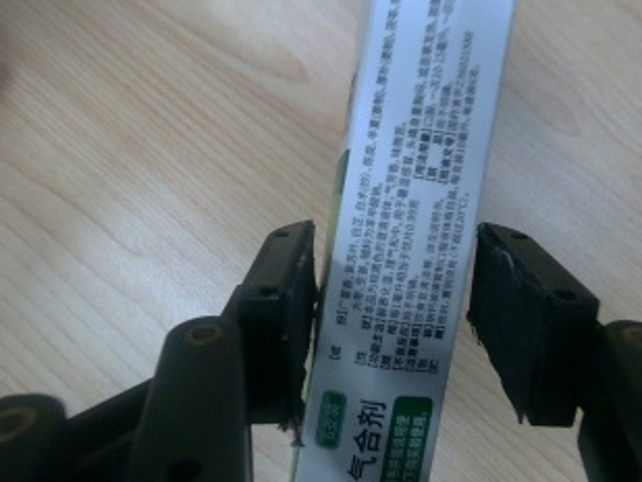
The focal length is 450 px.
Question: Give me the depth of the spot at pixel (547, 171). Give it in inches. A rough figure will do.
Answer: About 7 inches

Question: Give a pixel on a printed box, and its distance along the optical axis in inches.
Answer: (420, 146), 3 inches

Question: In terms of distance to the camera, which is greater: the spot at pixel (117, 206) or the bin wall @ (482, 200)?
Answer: Bin wall not visible

